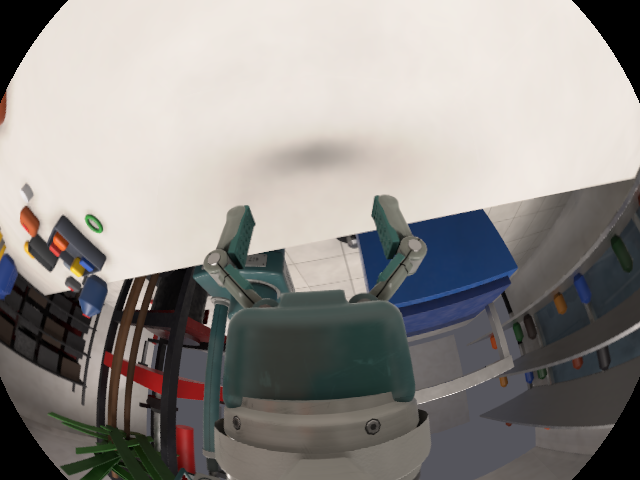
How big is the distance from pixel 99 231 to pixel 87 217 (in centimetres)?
3.4

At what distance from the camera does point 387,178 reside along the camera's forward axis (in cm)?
19.5

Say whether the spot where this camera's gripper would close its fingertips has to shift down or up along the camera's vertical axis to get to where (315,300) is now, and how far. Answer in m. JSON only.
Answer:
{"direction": "down", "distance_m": 0.038}

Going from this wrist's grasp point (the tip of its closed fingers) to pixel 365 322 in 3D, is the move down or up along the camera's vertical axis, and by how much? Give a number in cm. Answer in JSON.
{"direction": "down", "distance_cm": 4.2}

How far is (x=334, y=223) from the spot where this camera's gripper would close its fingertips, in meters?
0.12

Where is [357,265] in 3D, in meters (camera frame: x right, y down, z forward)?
(0.380, 0.258, 2.091)

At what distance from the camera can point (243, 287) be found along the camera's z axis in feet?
0.26

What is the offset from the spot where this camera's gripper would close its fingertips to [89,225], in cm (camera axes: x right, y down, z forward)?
(-38.0, -0.6, 7.7)

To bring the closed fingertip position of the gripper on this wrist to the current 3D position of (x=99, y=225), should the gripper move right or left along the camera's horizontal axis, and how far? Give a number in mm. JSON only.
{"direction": "left", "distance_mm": 345}

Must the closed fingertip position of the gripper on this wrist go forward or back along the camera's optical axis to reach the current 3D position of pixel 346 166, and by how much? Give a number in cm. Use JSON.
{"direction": "forward", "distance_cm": 6.6}

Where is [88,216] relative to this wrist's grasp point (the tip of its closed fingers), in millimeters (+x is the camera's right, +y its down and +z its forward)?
(-359, -19, 63)

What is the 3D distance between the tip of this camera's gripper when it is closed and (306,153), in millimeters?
79

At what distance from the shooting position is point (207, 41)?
0.282 feet

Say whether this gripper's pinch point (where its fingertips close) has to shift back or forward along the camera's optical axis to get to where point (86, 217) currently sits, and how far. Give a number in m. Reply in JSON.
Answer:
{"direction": "forward", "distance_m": 0.062}

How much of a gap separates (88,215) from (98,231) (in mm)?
36

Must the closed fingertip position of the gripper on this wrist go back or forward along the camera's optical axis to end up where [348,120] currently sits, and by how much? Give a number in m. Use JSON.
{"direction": "forward", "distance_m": 0.031}

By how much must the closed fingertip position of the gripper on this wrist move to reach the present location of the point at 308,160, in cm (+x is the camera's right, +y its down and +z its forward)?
(-0.6, -5.3, 5.9)

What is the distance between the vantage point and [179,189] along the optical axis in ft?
0.61

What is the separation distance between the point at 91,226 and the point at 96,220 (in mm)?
36

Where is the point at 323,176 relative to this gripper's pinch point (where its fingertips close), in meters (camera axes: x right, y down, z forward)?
(0.008, -0.042, 0.073)
